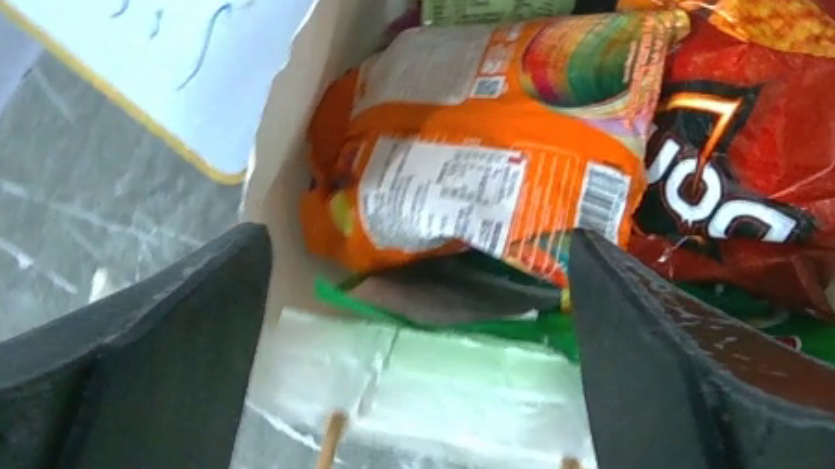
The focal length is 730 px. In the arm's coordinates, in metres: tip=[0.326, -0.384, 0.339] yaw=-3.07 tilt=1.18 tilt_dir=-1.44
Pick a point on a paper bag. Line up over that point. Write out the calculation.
Paper bag: at (505, 390)
Where the gripper would land: (505, 305)
Error right in the image ≈ 0.000 m
Error up in the image ≈ -0.029 m
Image right, in the arm's axes = (cos(yaw), sin(yaw)) = (cos(-3.07), sin(-3.07)) = (-0.997, -0.072)
Image up, in the arm's axes = (-sin(yaw), cos(yaw)) = (0.072, -0.997)
Move = error right · image right + error up · image up = 0.000 · (-0.997, -0.072) + (-0.029) · (0.072, -0.997) = (-0.002, 0.029) m
Target = tip + move = (0.326, -0.384) + (-0.002, 0.029) = (0.324, -0.355) m
Length of the move = √((-0.002)² + 0.029²) = 0.029 m
Lined up before moving (within 0.02 m)? 0.029 ≥ 0.02, so no
